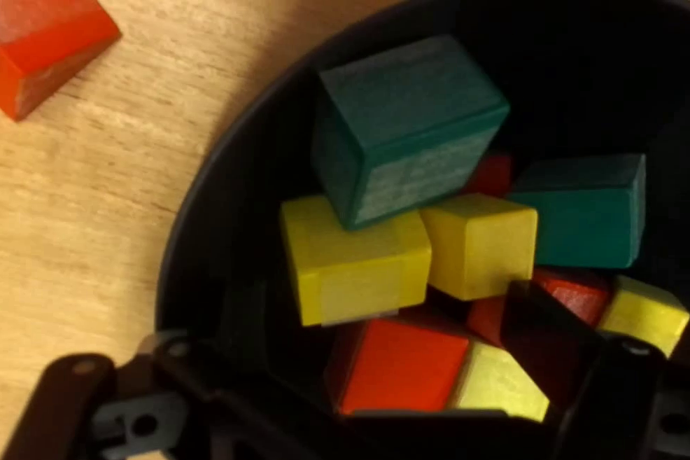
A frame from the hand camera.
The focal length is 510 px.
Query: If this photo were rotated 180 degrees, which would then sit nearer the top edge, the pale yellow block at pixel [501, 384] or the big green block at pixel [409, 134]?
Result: the pale yellow block
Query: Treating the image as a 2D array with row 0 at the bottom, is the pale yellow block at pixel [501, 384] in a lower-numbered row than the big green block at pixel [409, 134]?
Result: yes
